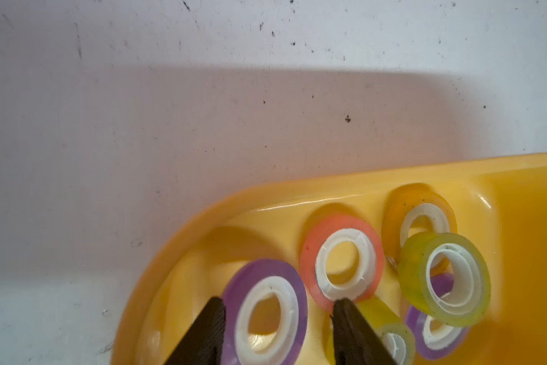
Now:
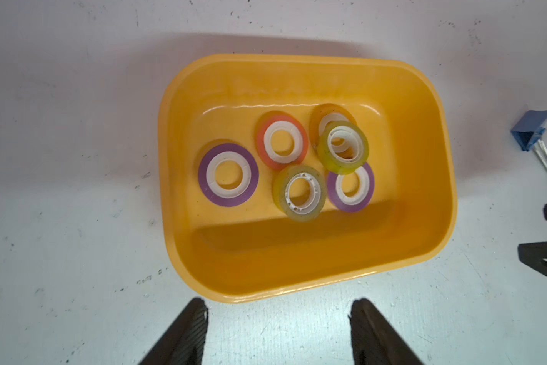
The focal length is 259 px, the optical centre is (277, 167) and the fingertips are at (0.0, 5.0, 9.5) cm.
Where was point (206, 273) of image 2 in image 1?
out of view
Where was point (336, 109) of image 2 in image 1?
[428, 197]
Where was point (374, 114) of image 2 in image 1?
[476, 198]
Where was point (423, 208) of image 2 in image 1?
out of view
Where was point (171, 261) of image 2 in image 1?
out of view
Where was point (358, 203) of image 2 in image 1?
[447, 345]
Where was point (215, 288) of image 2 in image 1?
out of view
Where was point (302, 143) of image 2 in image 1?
[375, 262]
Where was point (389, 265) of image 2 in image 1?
out of view
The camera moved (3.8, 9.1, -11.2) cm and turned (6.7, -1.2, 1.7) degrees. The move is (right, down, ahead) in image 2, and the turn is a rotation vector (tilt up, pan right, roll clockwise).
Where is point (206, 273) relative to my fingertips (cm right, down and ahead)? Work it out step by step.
Same point in image 1: out of view, so can't triangulate
Depth by eye ≈ 19.1 cm
Right of the camera ≈ -5.2 cm
Down from the camera ≈ 7.3 cm
From the fingertips = (right, down, depth) - fingertips = (-5.2, 7.3, 19.1) - (0.0, 5.0, 9.5) = (-5.2, 2.3, 9.6) cm
Is that point where the fingertips would close? no
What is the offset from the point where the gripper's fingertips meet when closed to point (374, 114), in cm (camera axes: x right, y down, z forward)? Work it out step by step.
Same point in image 1: (476, 198)
Lens distortion: small
Corrected for the turn = (476, 198) rotated by (-6.7, 1.2, -1.7) degrees = (490, 224)
Shift in x = 490 - 374 = 116 px
Pixels from centre = 490 - 277 = 213 px
Depth = (focal length · move right - pixels from centre · move ahead) / shift = (259 · 3.8 - 213 · (-11.2)) / 116 = (984.2 - (-2385.6)) / 116 = 3369.8 / 116 = 29.1 cm
Right of the camera ≈ 11.0 cm
Down from the camera ≈ -5.5 cm
From the fingertips = (right, down, depth) - fingertips = (11.0, -5.5, 29.1) - (0.0, 5.0, 9.5) = (11.0, -10.5, 19.6) cm
Is that point where the fingertips would close? no
